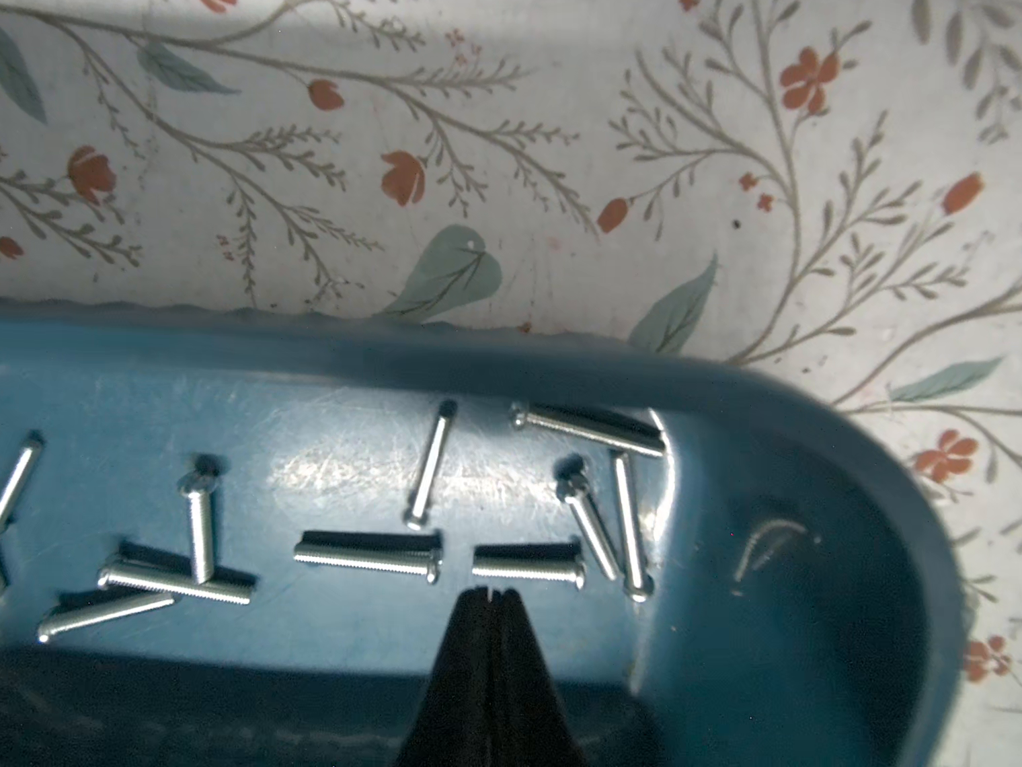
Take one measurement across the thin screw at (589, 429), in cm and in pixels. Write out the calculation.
Real size: about 4.4 cm
Opposite edges: (511, 413), (664, 445)
Size in pixels = sqrt((664 - 511)^2 + (445 - 413)^2) = 156 px
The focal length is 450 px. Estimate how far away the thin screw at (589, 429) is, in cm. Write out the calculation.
Distance from the camera = focal length * real size / size in pixels = 450 * 4.4 / 156 = 12.7 cm
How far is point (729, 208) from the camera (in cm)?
11.5
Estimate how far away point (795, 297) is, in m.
0.12
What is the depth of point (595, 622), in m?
0.14
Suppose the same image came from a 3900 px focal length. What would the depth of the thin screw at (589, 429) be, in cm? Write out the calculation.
Distance from the camera = focal length * real size / size in pixels = 3900 * 4.4 / 156 = 110.0 cm
